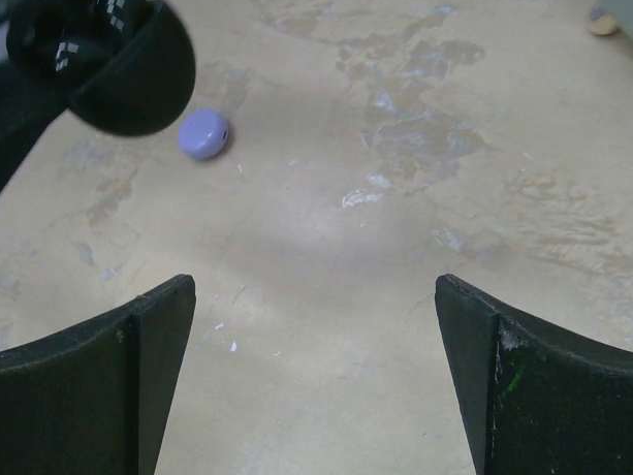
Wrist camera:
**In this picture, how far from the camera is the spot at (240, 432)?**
Estimated at 0.295 m.

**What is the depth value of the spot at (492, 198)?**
It's 0.289 m away.

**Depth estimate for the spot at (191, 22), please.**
About 0.456 m.

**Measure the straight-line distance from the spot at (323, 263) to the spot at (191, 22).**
It's about 0.333 m.

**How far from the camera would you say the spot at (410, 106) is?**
Its depth is about 0.334 m.

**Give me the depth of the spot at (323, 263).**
Roughly 0.315 m.

